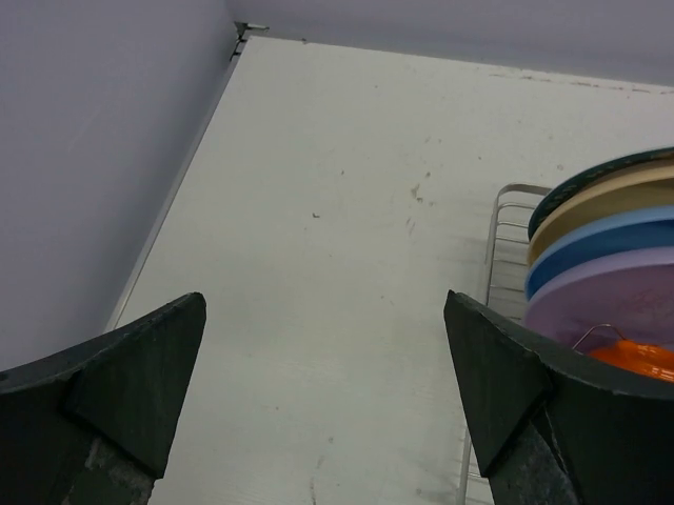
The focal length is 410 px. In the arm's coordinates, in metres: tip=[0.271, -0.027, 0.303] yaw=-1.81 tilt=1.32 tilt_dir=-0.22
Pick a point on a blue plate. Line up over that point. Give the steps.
Blue plate: at (642, 228)
Spot straight below the gripper: (352, 413)
Gap right in the image ≈ 0.202 m
Gap up in the image ≈ 0.091 m
Image right, in the arm's axes = (cos(yaw), sin(yaw)) = (cos(-1.81), sin(-1.81)) = (-0.237, -0.972)
Image up, in the arm's axes = (-sin(yaw), cos(yaw)) = (0.972, -0.237)
Move = gap right · image right + gap up · image up = 0.202 · (-0.237, -0.972) + 0.091 · (0.972, -0.237) = (0.041, -0.218) m
New position = tip + move = (0.271, -0.027) + (0.041, -0.218) = (0.312, -0.245) m
Distance to move = √(0.041² + (-0.218)²) = 0.222 m
Already lined up (within 0.02 m)? 0.222 ≥ 0.02, so no
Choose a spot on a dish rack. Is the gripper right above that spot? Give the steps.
Dish rack: at (501, 295)
Spot straight below the gripper: (352, 413)
Gap right in the image ≈ 0.164 m
Gap up in the image ≈ 0.117 m
Image right, in the arm's axes = (cos(yaw), sin(yaw)) = (cos(-1.81), sin(-1.81)) = (-0.237, -0.972)
Image up, in the arm's axes = (-sin(yaw), cos(yaw)) = (0.972, -0.237)
Move = gap right · image right + gap up · image up = 0.164 · (-0.237, -0.972) + 0.117 · (0.972, -0.237) = (0.075, -0.187) m
New position = tip + move = (0.271, -0.027) + (0.075, -0.187) = (0.346, -0.214) m
Distance to move = √(0.075² + (-0.187)²) = 0.201 m
Lined up (within 0.02 m)? 0.201 ≥ 0.02, so no
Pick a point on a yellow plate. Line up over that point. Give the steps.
Yellow plate: at (647, 186)
Spot straight below the gripper: (352, 413)
Gap right in the image ≈ 0.210 m
Gap up in the image ≈ 0.121 m
Image right, in the arm's axes = (cos(yaw), sin(yaw)) = (cos(-1.81), sin(-1.81)) = (-0.237, -0.972)
Image up, in the arm's axes = (-sin(yaw), cos(yaw)) = (0.972, -0.237)
Move = gap right · image right + gap up · image up = 0.210 · (-0.237, -0.972) + 0.121 · (0.972, -0.237) = (0.068, -0.233) m
New position = tip + move = (0.271, -0.027) + (0.068, -0.233) = (0.339, -0.260) m
Distance to move = √(0.068² + (-0.233)²) = 0.243 m
Already lined up (within 0.02 m)? 0.243 ≥ 0.02, so no
